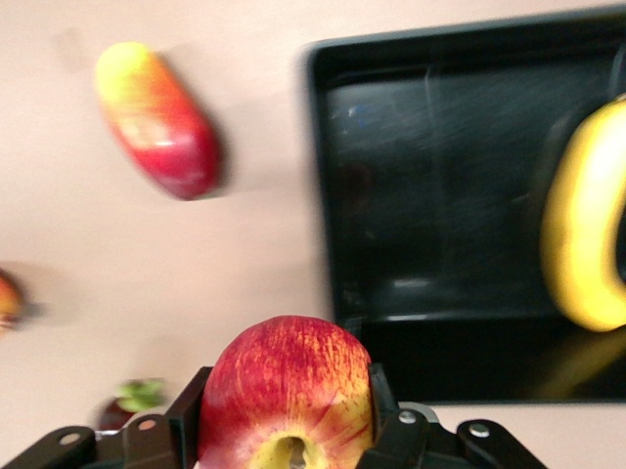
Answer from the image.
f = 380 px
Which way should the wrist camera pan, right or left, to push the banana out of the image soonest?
Left.
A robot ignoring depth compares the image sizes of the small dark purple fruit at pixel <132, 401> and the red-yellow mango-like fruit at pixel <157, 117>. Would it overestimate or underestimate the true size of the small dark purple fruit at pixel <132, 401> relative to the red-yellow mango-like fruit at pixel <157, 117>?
Underestimate.
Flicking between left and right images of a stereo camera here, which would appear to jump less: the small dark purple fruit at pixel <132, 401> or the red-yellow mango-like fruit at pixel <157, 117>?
The small dark purple fruit.
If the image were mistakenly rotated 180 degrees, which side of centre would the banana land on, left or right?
Left.
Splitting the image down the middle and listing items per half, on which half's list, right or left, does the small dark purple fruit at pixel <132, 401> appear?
Left.
